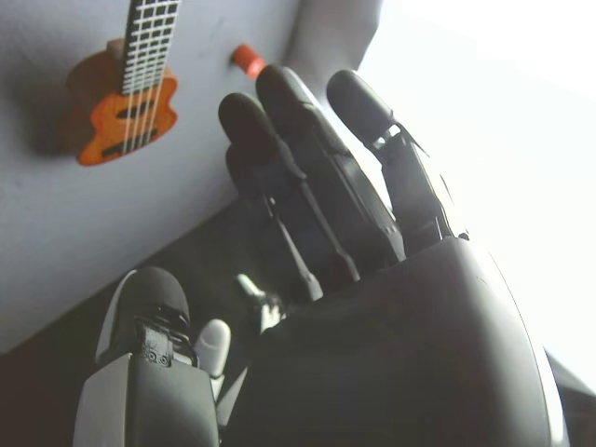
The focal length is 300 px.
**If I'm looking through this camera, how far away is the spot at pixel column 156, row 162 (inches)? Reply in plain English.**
The depth of the spot at pixel column 156, row 162 is 17.9 inches.

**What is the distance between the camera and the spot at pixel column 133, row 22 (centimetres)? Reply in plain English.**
The distance between the lens and the spot at pixel column 133, row 22 is 16.4 centimetres.

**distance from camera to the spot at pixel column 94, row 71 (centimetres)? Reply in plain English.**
Measured from the camera, the spot at pixel column 94, row 71 is 22.2 centimetres away.

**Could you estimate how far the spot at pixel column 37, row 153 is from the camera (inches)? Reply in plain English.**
From where the picture was taken, the spot at pixel column 37, row 153 is about 11.6 inches away.

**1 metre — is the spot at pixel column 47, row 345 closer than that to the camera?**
yes

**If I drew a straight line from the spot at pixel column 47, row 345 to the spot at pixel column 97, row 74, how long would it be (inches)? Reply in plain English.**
Measured in 3D, the distance from the spot at pixel column 47, row 345 to the spot at pixel column 97, row 74 is 25.0 inches.

